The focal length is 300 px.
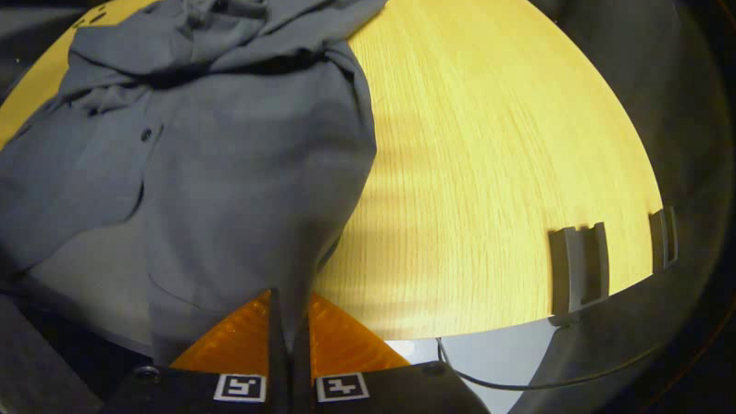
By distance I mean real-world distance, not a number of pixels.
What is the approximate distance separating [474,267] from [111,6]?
914 mm

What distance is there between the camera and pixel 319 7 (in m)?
0.299

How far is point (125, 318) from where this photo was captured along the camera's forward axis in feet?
0.444

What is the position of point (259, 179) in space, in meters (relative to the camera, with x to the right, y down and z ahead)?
(-0.073, -0.021, 0.191)

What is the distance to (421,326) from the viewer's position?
176 mm

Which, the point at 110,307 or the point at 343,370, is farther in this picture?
the point at 110,307

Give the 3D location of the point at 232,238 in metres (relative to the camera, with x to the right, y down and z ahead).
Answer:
(-0.083, 0.024, 0.170)

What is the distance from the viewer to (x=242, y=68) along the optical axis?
24.1 cm

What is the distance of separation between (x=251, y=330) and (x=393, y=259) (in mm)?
116

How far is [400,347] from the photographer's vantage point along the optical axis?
16.4 centimetres

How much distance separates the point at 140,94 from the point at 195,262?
224mm

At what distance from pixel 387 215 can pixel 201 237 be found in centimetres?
12.7

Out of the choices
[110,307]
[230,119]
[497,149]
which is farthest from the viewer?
[497,149]

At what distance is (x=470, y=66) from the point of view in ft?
0.954

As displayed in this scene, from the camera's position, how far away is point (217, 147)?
19.8 centimetres

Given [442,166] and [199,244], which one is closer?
[199,244]

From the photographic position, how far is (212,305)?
0.149 meters

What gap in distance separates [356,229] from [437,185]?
0.072 m

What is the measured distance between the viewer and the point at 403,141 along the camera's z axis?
9.48 inches

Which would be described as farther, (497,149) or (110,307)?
(497,149)

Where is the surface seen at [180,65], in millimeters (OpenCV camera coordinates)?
(-177, -158, 215)

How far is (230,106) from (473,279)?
24.9cm

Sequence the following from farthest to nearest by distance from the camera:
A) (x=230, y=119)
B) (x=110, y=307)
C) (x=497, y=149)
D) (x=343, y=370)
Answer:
1. (x=497, y=149)
2. (x=230, y=119)
3. (x=110, y=307)
4. (x=343, y=370)
